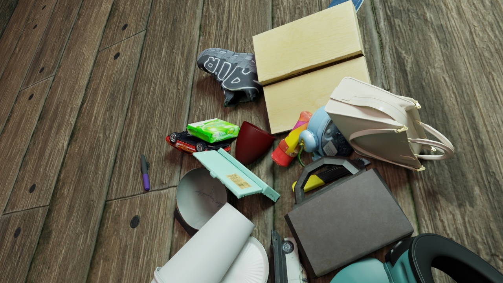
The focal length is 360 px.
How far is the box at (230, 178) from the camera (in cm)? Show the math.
Opposite edges: (192, 154), (279, 196)
True span across the view ≈ 22.0 cm
Apparent span = sqrt((279 - 192)^2 + (196 - 154)^2) = 97 px
Distance from the camera = focal length * true span / apparent span = 360 * 22.0 / 97 = 81.6 cm
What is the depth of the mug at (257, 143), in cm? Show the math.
Opposite edges: (260, 128), (241, 163)
True span across the view ≈ 9.7 cm
Apparent span = sqrt((260 - 241)^2 + (163 - 128)^2) = 40 px
Distance from the camera = focal length * true span / apparent span = 360 * 9.7 / 40 = 87.3 cm
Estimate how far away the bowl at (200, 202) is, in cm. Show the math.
Opposite edges: (177, 220), (218, 179)
True span across the view ≈ 13.9 cm
Apparent span = sqrt((218 - 177)^2 + (220 - 179)^2) = 58 px
Distance from the camera = focal length * true span / apparent span = 360 * 13.9 / 58 = 86.3 cm
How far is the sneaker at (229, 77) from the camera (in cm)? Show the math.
Opposite edges: (197, 66), (256, 66)
True span across the view ≈ 16.4 cm
Apparent span = 256 - 197 = 59 px
Distance from the camera = focal length * true span / apparent span = 360 * 16.4 / 59 = 100.1 cm
